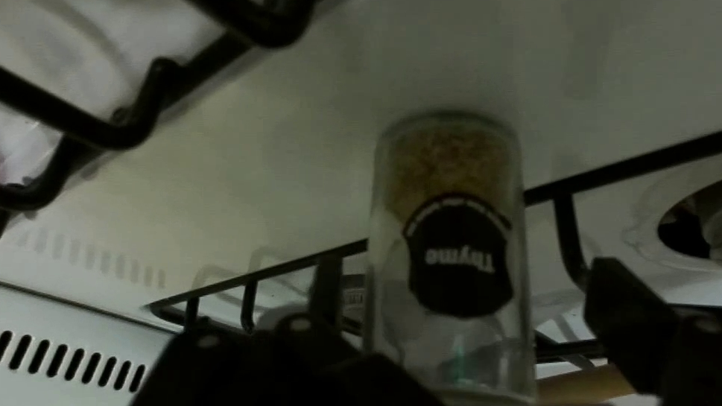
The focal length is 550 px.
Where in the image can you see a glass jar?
[452, 252]

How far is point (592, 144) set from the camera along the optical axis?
0.503 feet

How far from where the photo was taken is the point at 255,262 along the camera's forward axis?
0.25 m

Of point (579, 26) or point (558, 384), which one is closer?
point (579, 26)

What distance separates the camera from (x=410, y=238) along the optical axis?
0.14 m

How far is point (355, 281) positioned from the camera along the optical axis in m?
0.26

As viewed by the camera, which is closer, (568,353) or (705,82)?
(705,82)

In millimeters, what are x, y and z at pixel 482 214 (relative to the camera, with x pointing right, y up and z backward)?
(30, -3, -133)

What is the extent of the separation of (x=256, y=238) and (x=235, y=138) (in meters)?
0.07

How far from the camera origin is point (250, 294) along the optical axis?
0.927 ft

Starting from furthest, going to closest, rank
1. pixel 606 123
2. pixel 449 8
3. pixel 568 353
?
pixel 568 353 → pixel 606 123 → pixel 449 8

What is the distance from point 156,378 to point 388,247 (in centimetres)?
6.3

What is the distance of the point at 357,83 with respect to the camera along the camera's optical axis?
0.452 feet

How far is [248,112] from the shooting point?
15.2 cm

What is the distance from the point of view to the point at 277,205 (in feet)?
0.66

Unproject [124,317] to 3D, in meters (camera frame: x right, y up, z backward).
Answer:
(-0.159, -0.077, -0.363)

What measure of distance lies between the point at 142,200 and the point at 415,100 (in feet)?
0.39

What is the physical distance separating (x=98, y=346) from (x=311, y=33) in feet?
1.00
